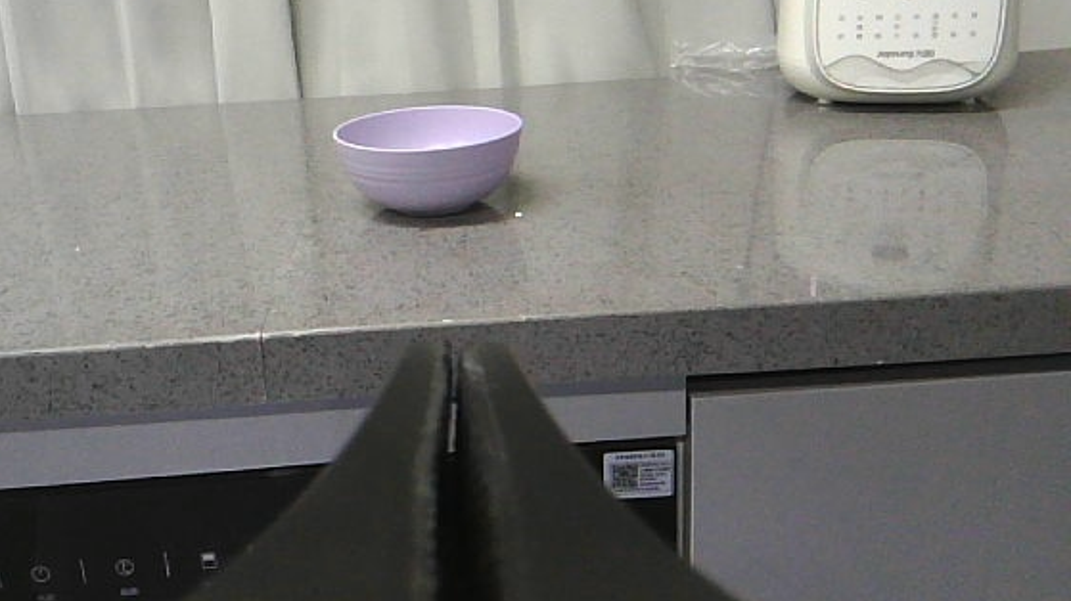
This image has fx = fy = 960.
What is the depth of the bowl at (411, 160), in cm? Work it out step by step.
Actual size ≈ 11.4 cm
Edges: (341, 160), (512, 160)
Apparent size = 512 - 341 = 171 px
Depth = focal length × actual size / apparent size = 960 × 11.4 / 171 = 64.0 cm
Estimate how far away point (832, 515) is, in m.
0.548
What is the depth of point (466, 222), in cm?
64.2
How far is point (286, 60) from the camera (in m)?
1.094
